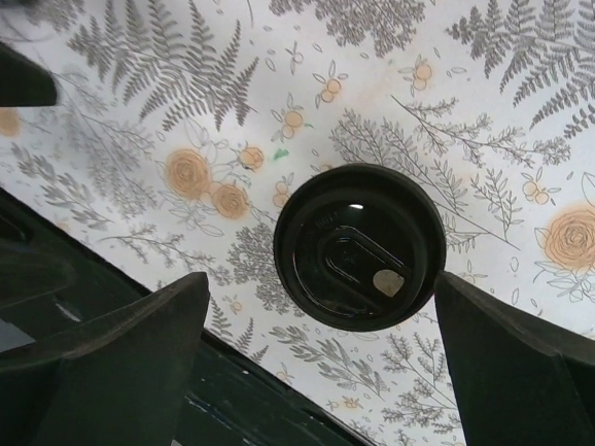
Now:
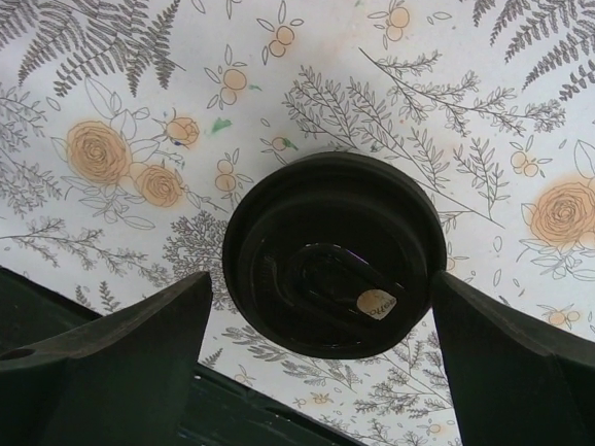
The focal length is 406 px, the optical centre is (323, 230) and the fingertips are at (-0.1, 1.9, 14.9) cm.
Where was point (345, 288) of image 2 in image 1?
[363, 266]
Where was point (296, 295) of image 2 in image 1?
[326, 268]
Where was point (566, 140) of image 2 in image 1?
[573, 172]
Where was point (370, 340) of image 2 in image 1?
[380, 312]
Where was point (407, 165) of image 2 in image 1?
[430, 190]
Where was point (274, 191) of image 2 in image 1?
[312, 192]
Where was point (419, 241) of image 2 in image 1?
[422, 235]
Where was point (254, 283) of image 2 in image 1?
[295, 258]
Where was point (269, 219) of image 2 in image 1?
[307, 209]
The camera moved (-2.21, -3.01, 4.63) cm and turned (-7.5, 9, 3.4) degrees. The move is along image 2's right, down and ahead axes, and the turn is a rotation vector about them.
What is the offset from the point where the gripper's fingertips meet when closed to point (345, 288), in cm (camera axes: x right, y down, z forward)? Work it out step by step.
In image 1: (363, 266)
Lens distortion: small
Corrected for the turn = (363, 266) rotated by (7.5, -9, -3.4) degrees = (299, 212)
Shift in y = 212 - 288 = -76 px
Pixels from centre = 212 - 230 = -18 px
Depth = (focal length × move down - pixels from centre × move ahead) / shift = (406 × (-3.01) - (-18) × 4.63) / (-76) = (-1222.06 - (-83.34)) / (-76) = -1138.72 / (-76) = 15.0 cm
Right of the camera = (x - centre x) × depth / focal length = (345 - 323) × 15.0 / 406 = 0.8 cm
Down from the camera = (y - centre y) × depth / focal length = (288 - 230) × 15.0 / 406 = 2.1 cm
From the fingertips = (right, down, depth) - fingertips = (0.8, 2.1, 15.0) - (-0.1, 1.9, 14.9) = (0.9, 0.2, 0.1) cm
Is that point where the fingertips would close? yes
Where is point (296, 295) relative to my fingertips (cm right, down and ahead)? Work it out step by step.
In image 1: (326, 268)
Lens distortion: small
Corrected for the turn = (326, 268) rotated by (7.5, -9, -3.4) degrees = (263, 216)
Shift in y = 216 - 295 = -79 px
Pixels from centre = 216 - 230 = -14 px
Depth = (focal length × move down - pixels from centre × move ahead) / shift = (406 × (-3.01) - (-14) × 4.63) / (-79) = (-1222.06 - (-64.82)) / (-79) = -1157.24 / (-79) = 14.6 cm
Right of the camera = (x - centre x) × depth / focal length = (296 - 323) × 14.6 / 406 = -1.0 cm
Down from the camera = (y - centre y) × depth / focal length = (295 - 230) × 14.6 / 406 = 2.3 cm
From the fingertips = (right, down, depth) - fingertips = (-1.0, 2.3, 14.6) - (-0.1, 1.9, 14.9) = (-0.9, 0.4, -0.3) cm
Is that point where the fingertips would close? yes
